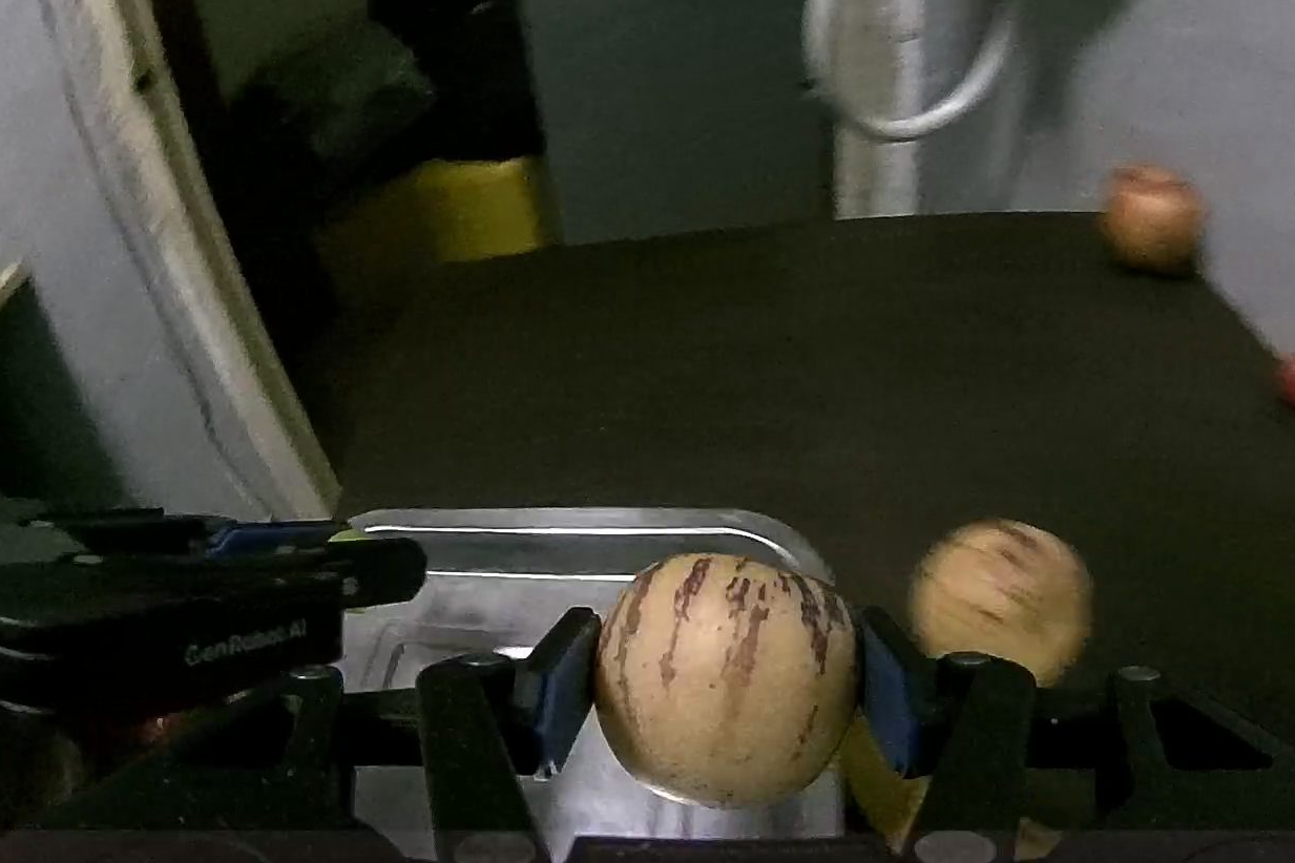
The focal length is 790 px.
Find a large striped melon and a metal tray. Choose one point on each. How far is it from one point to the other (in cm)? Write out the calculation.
Large striped melon: pixel (726, 664), depth ≈ 11.6 cm
Metal tray: pixel (504, 573), depth ≈ 28.1 cm
Difference in the image plane ≈ 8.4 cm
Depth difference = 28.1 - 11.6 = 16.5 cm
Straight-line distance = sqrt(difference in the image plane^2 + depth difference^2) = sqrt(8.4^2 + 16.5^2) = 18.5 cm
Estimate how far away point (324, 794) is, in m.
0.060
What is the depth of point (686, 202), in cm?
113.3
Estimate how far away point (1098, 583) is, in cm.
26.3
